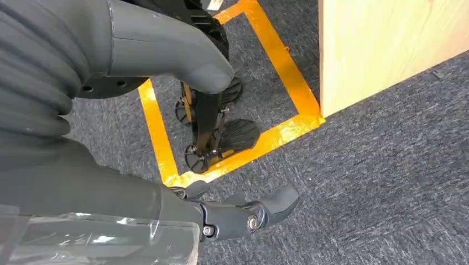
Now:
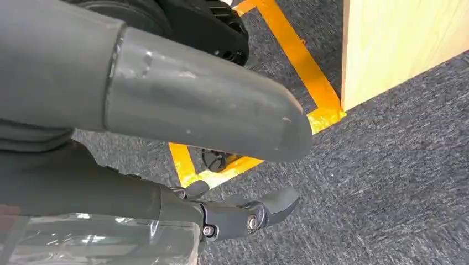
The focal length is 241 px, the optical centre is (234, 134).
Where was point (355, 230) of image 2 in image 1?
[330, 232]
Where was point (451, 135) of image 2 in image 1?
[419, 143]
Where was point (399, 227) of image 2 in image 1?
[370, 230]
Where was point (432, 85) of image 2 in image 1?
[404, 96]
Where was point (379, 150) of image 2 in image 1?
[354, 156]
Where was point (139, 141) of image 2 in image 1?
[122, 141]
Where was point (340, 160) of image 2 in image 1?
[318, 165]
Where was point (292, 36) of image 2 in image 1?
[277, 43]
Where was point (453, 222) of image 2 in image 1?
[418, 225]
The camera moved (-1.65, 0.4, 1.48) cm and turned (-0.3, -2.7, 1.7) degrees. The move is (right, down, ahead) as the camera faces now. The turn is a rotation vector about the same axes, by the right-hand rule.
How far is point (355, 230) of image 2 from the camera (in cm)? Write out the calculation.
Same point in image 1: (330, 232)
Lens distortion: small
Corrected for the turn = (330, 232) rotated by (0.3, 2.7, -1.7) degrees = (346, 229)
Parallax in x = 346 - 355 = -9 px, too small to triangulate
Estimated depth: about 55.6 cm
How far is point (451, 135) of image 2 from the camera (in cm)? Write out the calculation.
Same point in image 1: (419, 143)
Lens distortion: small
Corrected for the turn = (419, 143) rotated by (0.3, 2.7, -1.7) degrees = (438, 136)
Parallax in x = 438 - 451 = -13 px
Pixels from centre = 438 - 234 = 204 px
Depth = (focal length * move right - pixels from centre * move ahead) / parallax = (241 * (-1.65) - 204 * 1.48) / (-13) = (-397.65 - 301.92) / (-13) = -699.57 / (-13) = 53.8 cm
